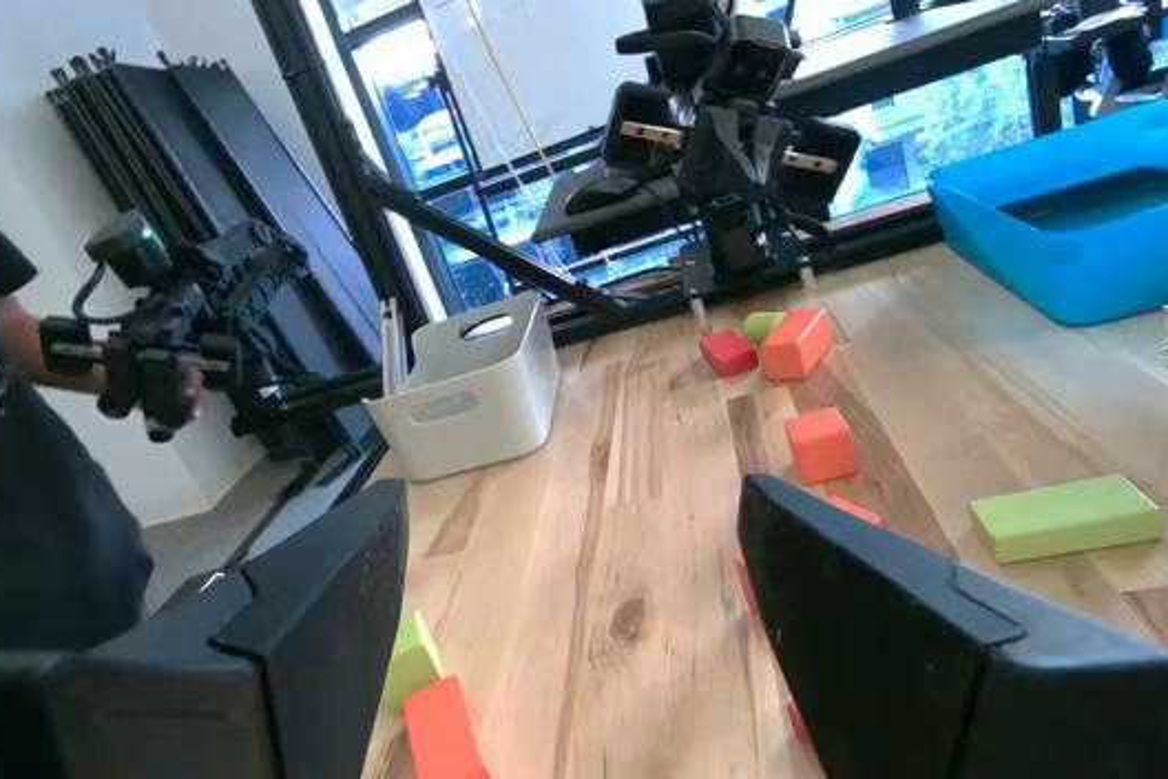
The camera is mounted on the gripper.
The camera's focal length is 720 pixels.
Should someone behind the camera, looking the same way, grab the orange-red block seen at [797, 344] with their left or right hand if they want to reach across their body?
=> left
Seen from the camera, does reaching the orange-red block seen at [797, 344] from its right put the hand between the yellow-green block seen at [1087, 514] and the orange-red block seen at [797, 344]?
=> yes
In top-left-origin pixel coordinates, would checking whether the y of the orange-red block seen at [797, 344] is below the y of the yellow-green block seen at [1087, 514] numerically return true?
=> yes
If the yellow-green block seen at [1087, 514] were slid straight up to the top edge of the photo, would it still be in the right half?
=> yes
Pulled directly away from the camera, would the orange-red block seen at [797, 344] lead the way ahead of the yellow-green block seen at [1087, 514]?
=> yes
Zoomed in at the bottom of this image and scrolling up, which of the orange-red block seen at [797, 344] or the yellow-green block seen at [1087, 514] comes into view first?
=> the yellow-green block
